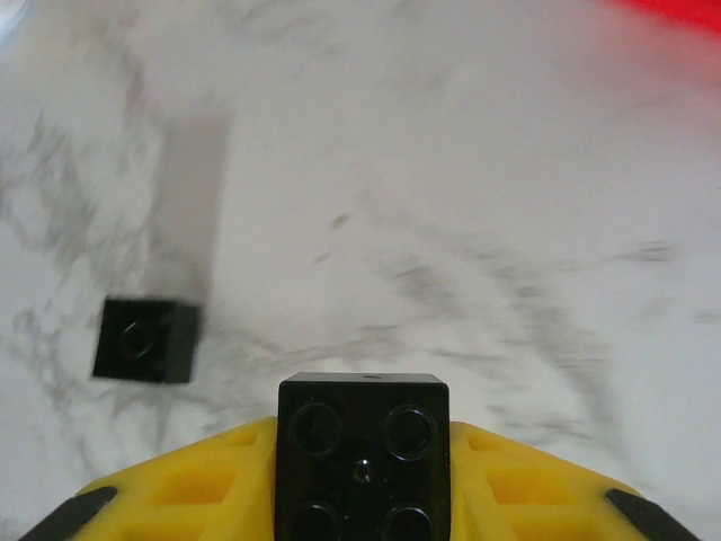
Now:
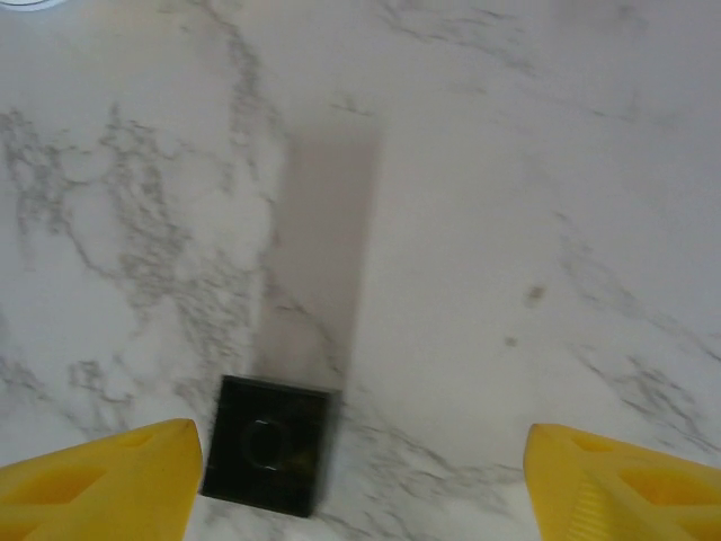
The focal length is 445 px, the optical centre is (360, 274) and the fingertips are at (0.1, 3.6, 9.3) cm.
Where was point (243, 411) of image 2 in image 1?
[120, 321]
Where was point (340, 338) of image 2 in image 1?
[204, 269]
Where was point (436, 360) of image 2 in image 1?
[270, 277]
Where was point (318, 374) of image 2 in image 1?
[188, 297]
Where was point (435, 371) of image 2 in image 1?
[269, 285]
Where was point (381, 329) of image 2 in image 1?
[232, 259]
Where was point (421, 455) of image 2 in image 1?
[261, 346]
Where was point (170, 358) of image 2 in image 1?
[86, 300]
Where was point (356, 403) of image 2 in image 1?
[215, 314]
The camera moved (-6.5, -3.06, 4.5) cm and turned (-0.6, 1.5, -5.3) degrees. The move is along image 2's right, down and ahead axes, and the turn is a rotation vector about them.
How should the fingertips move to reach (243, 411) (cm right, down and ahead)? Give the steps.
Same point in image 1: (120, 321)
Lens distortion: small
Without the rotation = (120, 321) rotated by (0.6, -1.5, 5.3) degrees = (102, 294)
Disparity in x = 102 - 243 = -141 px
Pixels from centre = 102 - 360 = -258 px
Depth = (focal length * move right - pixels from centre * move ahead) / disparity = (445 * (-6.5) - (-258) * 4.5) / (-141) = (-2892.5 - (-1161)) / (-141) = -1731.5 / (-141) = 12.3 cm
Right of the camera = (x - centre x) * depth / focal length = (243 - 360) * 12.3 / 445 = -3.2 cm
Down from the camera = (y - centre y) * depth / focal length = (411 - 274) * 12.3 / 445 = 3.8 cm
Offset = (right, down, depth) - fingertips = (-3.2, 3.8, 12.3) - (0.1, 3.6, 9.3) = (-3.3, 0.2, 3.0) cm
Would the fingertips close on that exact spot? no
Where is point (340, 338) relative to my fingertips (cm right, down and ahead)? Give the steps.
Same point in image 1: (204, 269)
Lens distortion: small
Without the rotation = (204, 269) rotated by (0.6, -1.5, 5.3) degrees = (192, 249)
Disparity in x = 192 - 340 = -148 px
Pixels from centre = 192 - 360 = -168 px
Depth = (focal length * move right - pixels from centre * move ahead) / disparity = (445 * (-6.5) - (-168) * 4.5) / (-148) = (-2892.5 - (-756)) / (-148) = -2136.5 / (-148) = 14.4 cm
Right of the camera = (x - centre x) * depth / focal length = (340 - 360) * 14.4 / 445 = -0.6 cm
Down from the camera = (y - centre y) * depth / focal length = (338 - 274) * 14.4 / 445 = 2.1 cm
Offset = (right, down, depth) - fingertips = (-0.6, 2.1, 14.4) - (0.1, 3.6, 9.3) = (-0.7, -1.5, 5.1) cm
Would the fingertips close on that exact spot? no
